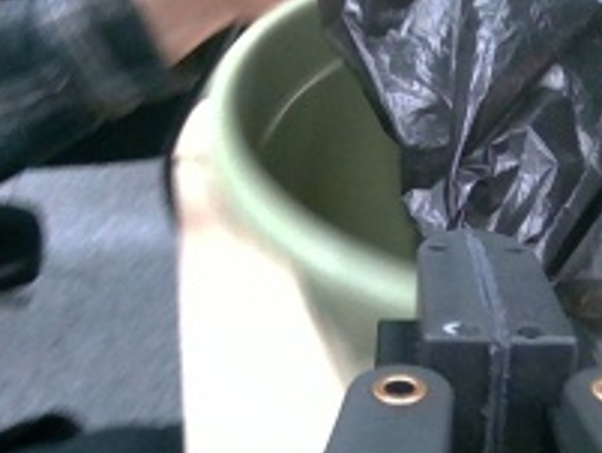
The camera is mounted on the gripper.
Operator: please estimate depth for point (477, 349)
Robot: 75mm.
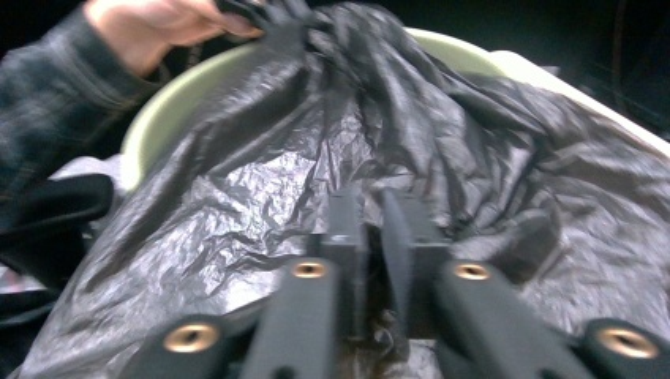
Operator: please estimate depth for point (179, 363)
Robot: 50mm.
